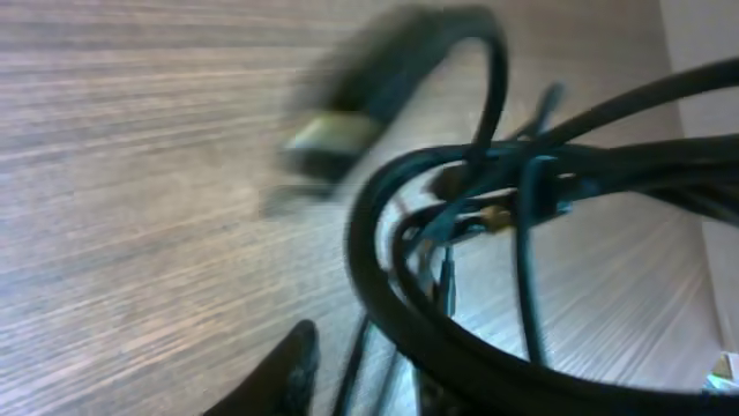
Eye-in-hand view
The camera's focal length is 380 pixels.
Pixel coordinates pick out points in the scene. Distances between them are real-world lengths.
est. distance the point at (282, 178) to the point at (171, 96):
72mm
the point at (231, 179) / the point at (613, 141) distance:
494mm
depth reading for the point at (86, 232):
170mm
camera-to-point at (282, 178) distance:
226mm
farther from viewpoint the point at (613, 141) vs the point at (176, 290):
The point at (613, 141)
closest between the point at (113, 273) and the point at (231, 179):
The point at (113, 273)
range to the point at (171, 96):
195mm
